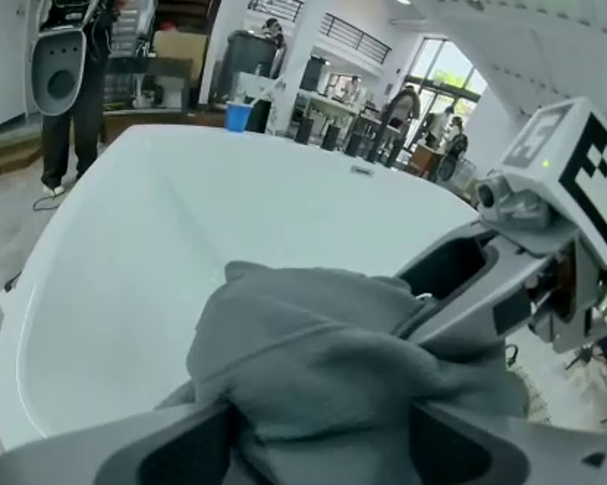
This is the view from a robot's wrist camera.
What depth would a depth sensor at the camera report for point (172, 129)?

~0.537 m.

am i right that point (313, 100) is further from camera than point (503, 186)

Yes.

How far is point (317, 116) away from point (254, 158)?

~2.767 m.

